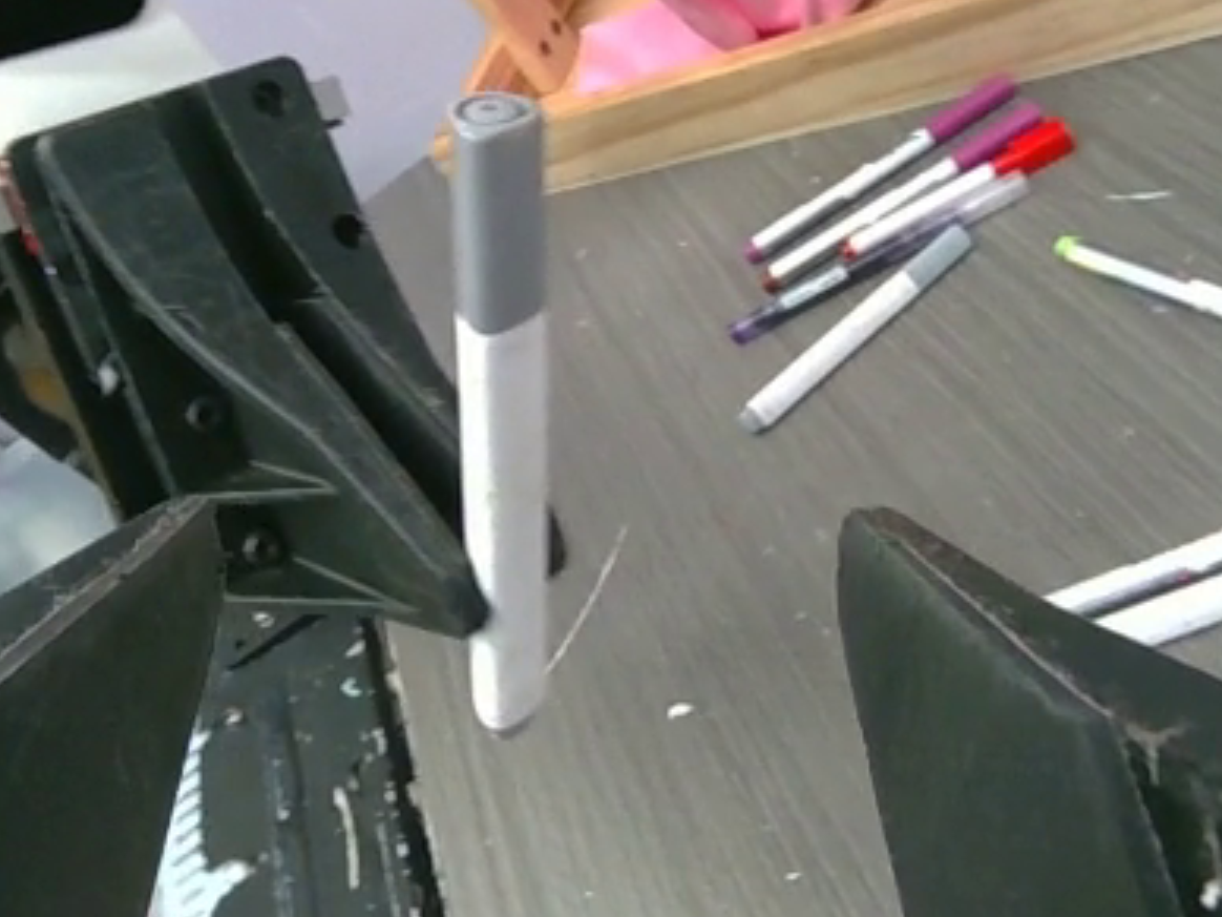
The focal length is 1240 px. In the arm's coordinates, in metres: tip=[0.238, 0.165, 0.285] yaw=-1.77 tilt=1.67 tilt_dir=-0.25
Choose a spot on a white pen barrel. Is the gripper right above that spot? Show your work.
White pen barrel: pixel (502, 133)
Going straight down, the gripper lands: below the picture
Error right in the picture: about 0.013 m
Error up in the picture: about 0.036 m
Picture right, in the arm's axes = (cos(yaw), sin(yaw)) = (cos(-1.77), sin(-1.77)) = (-0.198, -0.980)
Picture up, in the arm's axes = (-sin(yaw), cos(yaw)) = (0.980, -0.198)
Move = error right * picture right + error up * picture up = 0.013 * (-0.198, -0.980) + 0.036 * (0.980, -0.198) = (0.033, -0.020) m
Goal = tip + move = (0.238, 0.165) + (0.033, -0.020) = (0.271, 0.145) m
Distance to move = sqrt(0.033^2 + (-0.020)^2) = 0.039 m
Lined up (within 0.02 m)? 0.039 >= 0.02, so no
